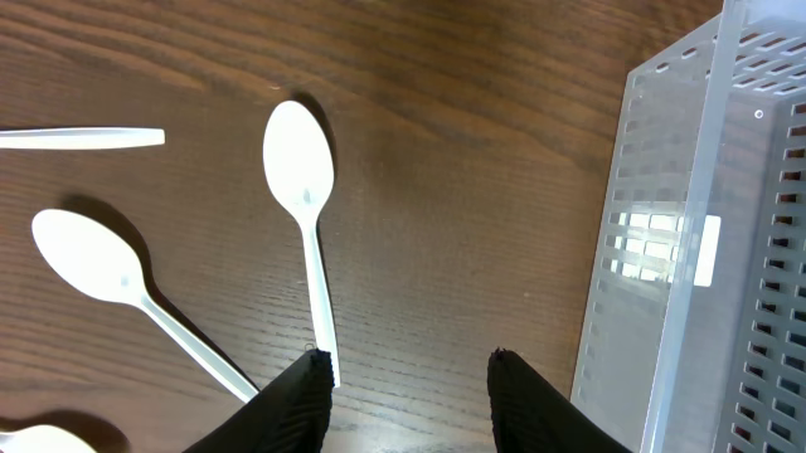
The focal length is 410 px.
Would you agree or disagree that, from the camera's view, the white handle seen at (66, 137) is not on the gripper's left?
Disagree.

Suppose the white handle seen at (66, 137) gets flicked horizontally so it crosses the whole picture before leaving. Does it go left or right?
Right.

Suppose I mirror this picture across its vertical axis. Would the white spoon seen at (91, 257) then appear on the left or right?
Right.

